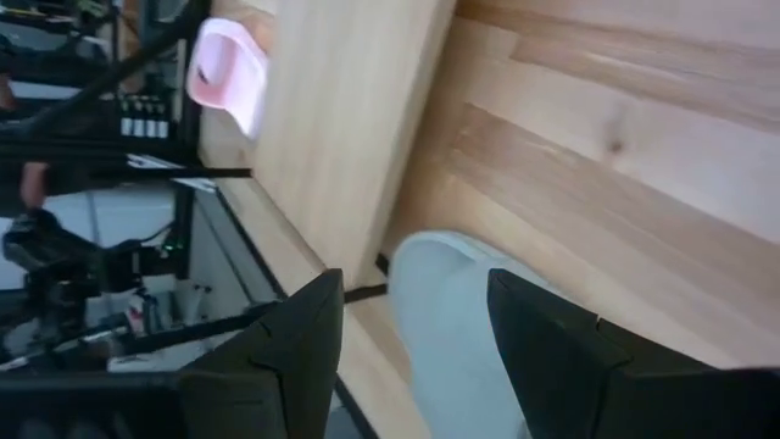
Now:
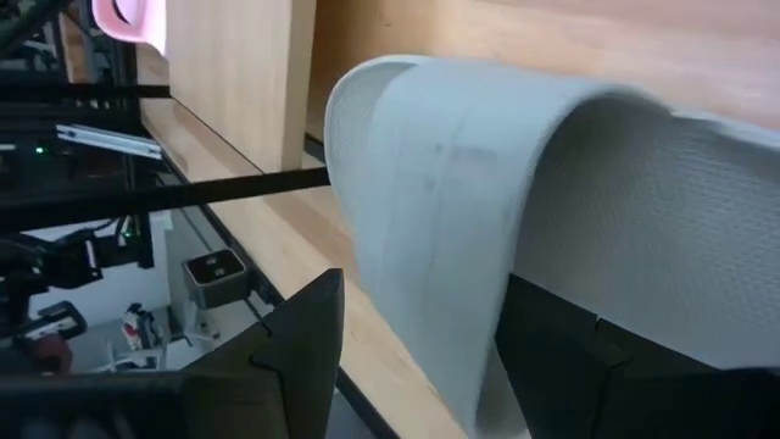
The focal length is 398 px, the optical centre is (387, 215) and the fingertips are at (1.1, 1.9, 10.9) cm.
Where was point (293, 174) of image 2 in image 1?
[365, 289]
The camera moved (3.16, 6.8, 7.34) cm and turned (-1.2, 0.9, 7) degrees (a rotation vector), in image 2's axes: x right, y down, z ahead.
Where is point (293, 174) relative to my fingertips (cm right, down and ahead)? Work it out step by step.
Same point in image 1: (365, 289)
Lens distortion: small
Corrected for the turn = (365, 289) rotated by (1.2, -0.9, -7) degrees = (367, 283)
Parallax in y = 283 - 174 = 109 px
Pixels from centre = 283 - 215 = 68 px
Depth = (focal length * move down - pixels from centre * move ahead) / parallax = (398 * 6.8 - 68 * 7.34) / 109 = (2706.4 - 499.12) / 109 = 2207.28 / 109 = 20.3 cm
Right of the camera = (x - centre x) * depth / focal length = (293 - 387) * 20.3 / 398 = -4.8 cm
Down from the camera = (y - centre y) * depth / focal length = (174 - 215) * 20.3 / 398 = -2.1 cm
Offset = (right, down, depth) - fingertips = (-4.8, -2.1, 20.3) - (1.1, 1.9, 10.9) = (-5.9, -4.0, 9.4) cm
Between the fingers? no
